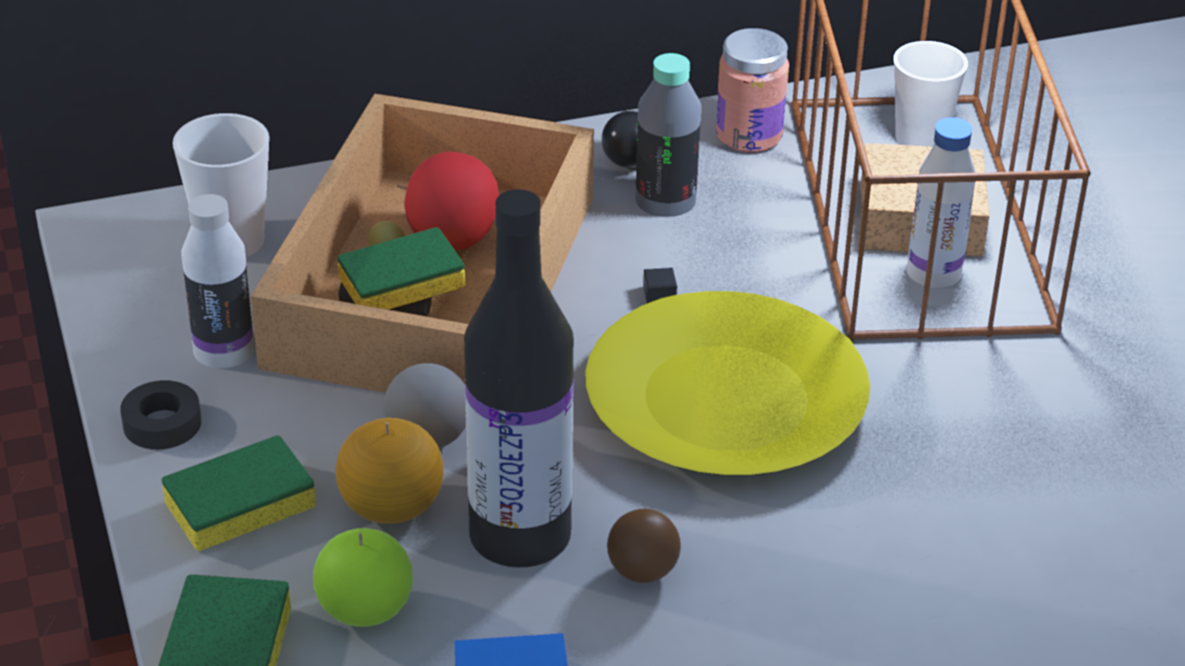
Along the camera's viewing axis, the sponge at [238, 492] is 5.5 ft out.
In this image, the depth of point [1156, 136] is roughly 7.0 ft.
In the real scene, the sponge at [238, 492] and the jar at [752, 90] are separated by 2.1 ft, point to point.
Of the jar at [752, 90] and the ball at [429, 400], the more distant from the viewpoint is the jar.
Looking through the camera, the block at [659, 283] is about 6.2 ft away.
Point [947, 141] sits 6.1 ft from the camera.
